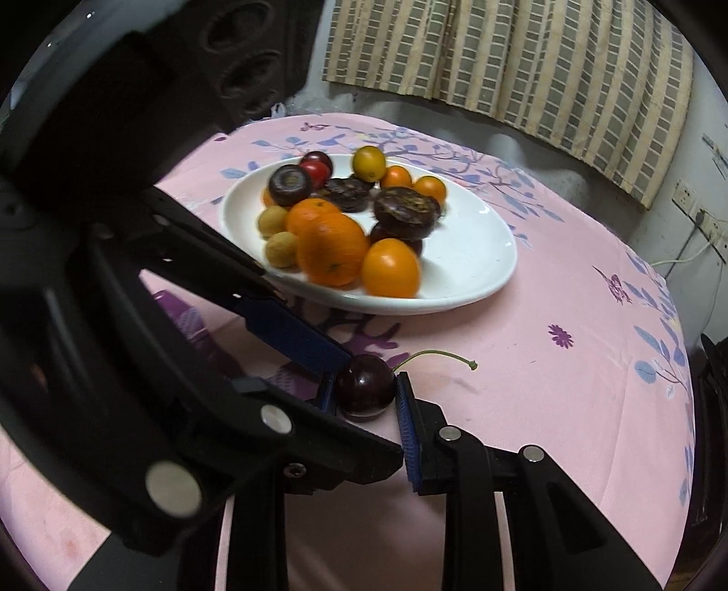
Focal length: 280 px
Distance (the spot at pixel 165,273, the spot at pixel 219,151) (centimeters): 42
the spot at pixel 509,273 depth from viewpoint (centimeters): 17
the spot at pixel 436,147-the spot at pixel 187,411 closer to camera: spot at pixel 187,411
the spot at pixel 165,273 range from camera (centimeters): 9
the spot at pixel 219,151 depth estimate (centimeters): 37
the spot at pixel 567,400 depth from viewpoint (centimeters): 14
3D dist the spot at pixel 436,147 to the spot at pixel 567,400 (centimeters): 51
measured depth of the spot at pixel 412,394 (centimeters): 10
